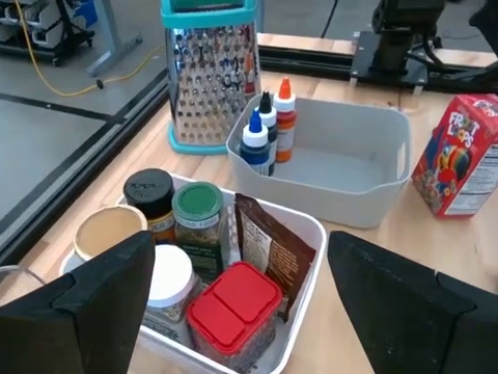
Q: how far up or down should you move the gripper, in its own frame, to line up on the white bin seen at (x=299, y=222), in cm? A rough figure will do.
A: For the arm to point straight at the white bin seen at (x=299, y=222), its up/down shift in the gripper's own frame is 7 cm down.
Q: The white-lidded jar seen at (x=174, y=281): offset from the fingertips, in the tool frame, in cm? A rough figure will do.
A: The gripper should go 4 cm left, 8 cm down and 10 cm forward.
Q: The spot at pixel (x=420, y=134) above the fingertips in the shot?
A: Yes.
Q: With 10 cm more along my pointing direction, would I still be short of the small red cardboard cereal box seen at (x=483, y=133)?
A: Yes
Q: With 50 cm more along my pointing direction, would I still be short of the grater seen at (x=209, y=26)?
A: No
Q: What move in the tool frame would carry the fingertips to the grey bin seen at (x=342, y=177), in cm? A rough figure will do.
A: Using the gripper's own axes, the move from the fingertips to the grey bin seen at (x=342, y=177) is 16 cm right, 8 cm down and 33 cm forward.
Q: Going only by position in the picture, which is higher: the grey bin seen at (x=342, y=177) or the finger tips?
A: The grey bin seen at (x=342, y=177) is higher in the picture.
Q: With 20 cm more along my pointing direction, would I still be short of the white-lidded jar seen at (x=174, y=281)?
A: No
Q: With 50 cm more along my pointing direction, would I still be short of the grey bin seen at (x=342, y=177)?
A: No
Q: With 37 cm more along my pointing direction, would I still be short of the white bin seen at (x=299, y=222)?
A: No
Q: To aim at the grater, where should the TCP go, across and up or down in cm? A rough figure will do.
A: You'd go 2 cm left and 10 cm up.
